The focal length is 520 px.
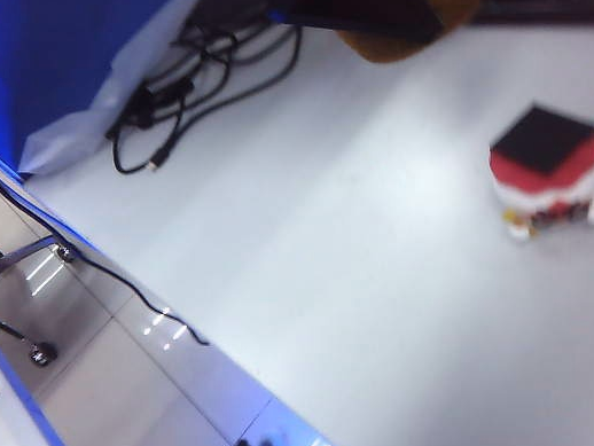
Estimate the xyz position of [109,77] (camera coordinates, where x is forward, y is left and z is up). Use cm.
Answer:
(58.8, 20.7, 16.1)

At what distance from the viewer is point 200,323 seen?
0.362 meters

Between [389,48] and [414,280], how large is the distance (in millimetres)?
133

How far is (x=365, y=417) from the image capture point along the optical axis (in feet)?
0.900

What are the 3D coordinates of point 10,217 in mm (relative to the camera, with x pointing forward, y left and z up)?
(2124, 1151, 22)

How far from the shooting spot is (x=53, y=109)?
568mm

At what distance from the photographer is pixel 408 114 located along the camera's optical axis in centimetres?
39.7

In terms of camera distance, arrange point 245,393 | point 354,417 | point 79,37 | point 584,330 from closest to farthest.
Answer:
point 584,330 → point 354,417 → point 79,37 → point 245,393

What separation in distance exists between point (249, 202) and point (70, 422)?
1.245 metres

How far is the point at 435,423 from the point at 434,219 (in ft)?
0.416

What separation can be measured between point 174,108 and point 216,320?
10.65 inches

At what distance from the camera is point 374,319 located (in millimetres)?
307

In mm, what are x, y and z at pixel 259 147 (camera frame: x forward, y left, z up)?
(449, 32, 65)

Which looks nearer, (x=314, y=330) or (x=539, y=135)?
(x=539, y=135)

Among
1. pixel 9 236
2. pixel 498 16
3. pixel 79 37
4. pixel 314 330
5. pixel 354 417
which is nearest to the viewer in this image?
pixel 354 417

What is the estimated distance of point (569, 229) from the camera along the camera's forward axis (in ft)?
0.949

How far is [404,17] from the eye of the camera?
232 millimetres

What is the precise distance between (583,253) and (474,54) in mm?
194

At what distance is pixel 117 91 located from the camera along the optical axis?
555 millimetres

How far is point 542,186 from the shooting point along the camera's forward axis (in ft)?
0.853

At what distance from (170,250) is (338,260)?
15.0cm

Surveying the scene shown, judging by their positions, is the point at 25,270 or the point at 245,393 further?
the point at 25,270
